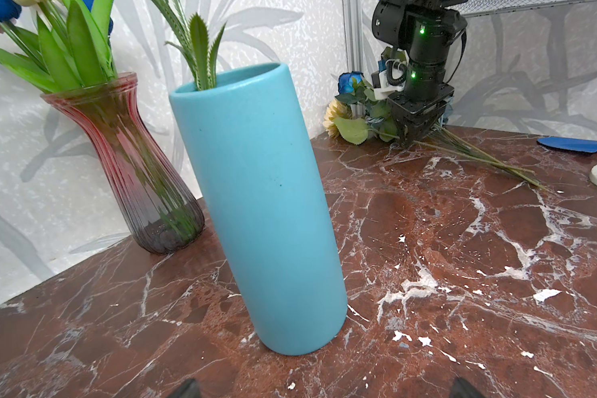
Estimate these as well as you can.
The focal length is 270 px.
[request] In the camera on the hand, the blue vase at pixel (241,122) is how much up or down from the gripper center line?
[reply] 7.5 cm up
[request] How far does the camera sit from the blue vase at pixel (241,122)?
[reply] roughly 14.6 cm
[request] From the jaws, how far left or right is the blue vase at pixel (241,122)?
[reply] 4.3 cm to the left
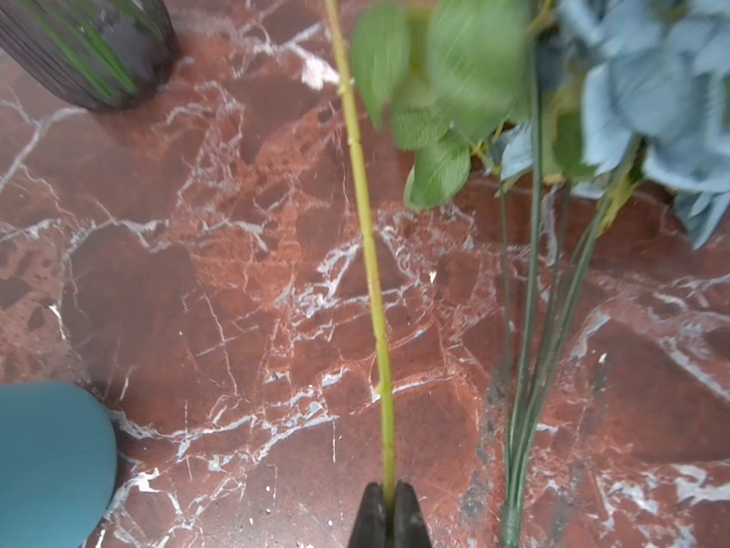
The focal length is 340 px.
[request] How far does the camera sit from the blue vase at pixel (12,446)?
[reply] roughly 16.1 cm
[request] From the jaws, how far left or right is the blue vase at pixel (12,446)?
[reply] 17.5 cm to the left
